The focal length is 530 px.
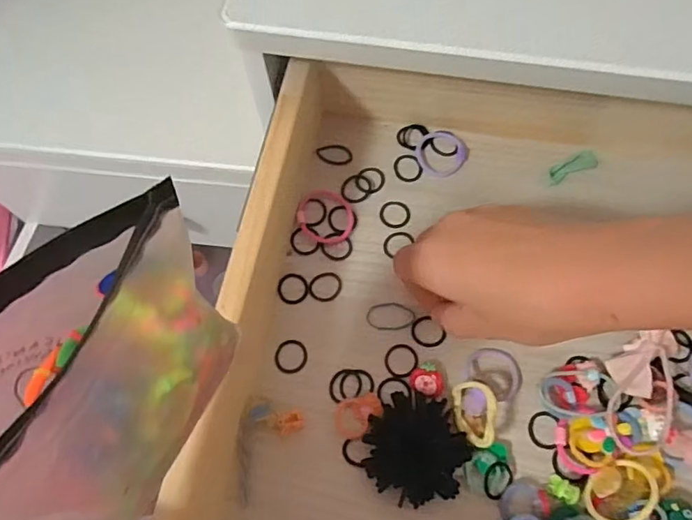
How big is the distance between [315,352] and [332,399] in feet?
0.101

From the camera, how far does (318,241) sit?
353 millimetres

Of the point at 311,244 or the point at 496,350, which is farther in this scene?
the point at 311,244

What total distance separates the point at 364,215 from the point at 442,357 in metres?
0.108

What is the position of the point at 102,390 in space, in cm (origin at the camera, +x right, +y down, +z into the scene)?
(-7.1, 3.8, 15.4)

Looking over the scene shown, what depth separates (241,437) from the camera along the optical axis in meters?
0.302

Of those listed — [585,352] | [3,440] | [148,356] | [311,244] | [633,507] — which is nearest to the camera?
[3,440]

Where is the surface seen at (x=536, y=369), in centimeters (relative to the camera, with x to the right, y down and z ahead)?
(11.3, 6.5, 31.4)

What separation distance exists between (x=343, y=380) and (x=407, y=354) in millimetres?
42

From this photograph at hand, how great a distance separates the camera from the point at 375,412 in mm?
300

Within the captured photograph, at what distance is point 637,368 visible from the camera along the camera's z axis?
0.300 meters

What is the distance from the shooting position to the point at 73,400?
0.145m

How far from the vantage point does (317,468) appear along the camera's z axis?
11.69 inches

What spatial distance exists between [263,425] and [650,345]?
0.227 m

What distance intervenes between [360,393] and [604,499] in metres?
0.141

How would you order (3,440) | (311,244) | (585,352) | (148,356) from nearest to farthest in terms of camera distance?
(3,440) < (148,356) < (585,352) < (311,244)

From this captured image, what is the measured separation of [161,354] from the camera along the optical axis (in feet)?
0.573

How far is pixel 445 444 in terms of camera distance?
291 mm

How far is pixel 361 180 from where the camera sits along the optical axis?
369 millimetres

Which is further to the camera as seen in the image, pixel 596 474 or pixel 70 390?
pixel 596 474

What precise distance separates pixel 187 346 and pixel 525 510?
0.209 m

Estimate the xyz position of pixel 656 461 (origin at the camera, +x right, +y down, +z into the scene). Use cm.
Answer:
(16.9, 10.9, 28.6)

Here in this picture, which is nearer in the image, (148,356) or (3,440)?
(3,440)
